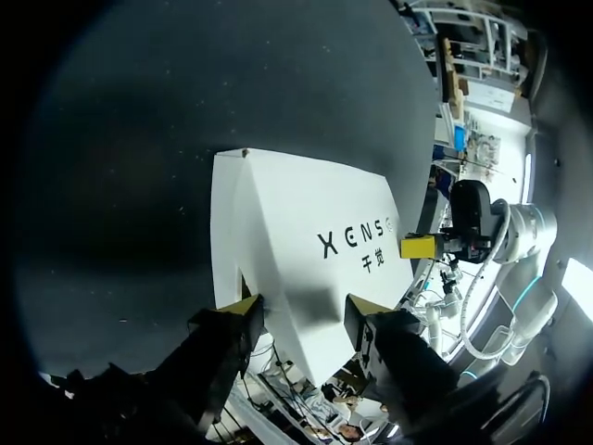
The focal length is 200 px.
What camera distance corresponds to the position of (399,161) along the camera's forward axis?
0.355m

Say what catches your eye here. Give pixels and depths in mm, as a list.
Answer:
- lid (306, 241): 111 mm

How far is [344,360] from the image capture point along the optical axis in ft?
0.374

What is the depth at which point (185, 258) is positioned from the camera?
0.131 m

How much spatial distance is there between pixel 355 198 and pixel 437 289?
14.047ft

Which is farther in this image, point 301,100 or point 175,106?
point 301,100

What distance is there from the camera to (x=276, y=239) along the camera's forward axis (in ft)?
0.319

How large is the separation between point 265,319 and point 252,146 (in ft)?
0.416

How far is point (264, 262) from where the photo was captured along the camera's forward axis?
0.100 metres

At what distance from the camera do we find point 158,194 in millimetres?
103

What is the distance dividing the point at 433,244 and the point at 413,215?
421 millimetres

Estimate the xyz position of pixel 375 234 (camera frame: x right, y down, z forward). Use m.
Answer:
(0.066, 0.004, 0.174)

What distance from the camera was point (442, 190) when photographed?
10.566ft

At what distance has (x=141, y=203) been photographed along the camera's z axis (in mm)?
95

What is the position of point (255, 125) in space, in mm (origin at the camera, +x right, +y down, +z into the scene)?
(-40, -83, 137)

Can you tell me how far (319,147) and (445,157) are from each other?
13.928 ft

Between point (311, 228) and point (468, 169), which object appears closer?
point (311, 228)

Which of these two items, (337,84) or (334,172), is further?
(337,84)
